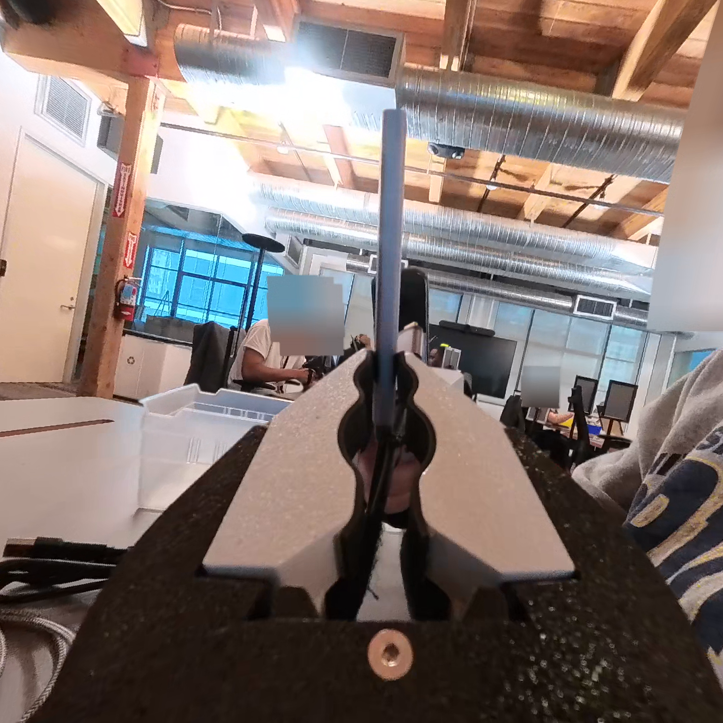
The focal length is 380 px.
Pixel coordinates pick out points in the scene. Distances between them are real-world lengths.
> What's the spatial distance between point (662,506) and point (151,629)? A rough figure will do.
Between point (662,506) and point (151,629), the distance is 0.3 meters.
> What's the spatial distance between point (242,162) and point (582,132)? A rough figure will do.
Between point (242,162) and point (582,132), the distance is 4.0 meters.
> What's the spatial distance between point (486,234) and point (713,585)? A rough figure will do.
Between point (486,234) and point (713,585), the distance is 5.0 meters.
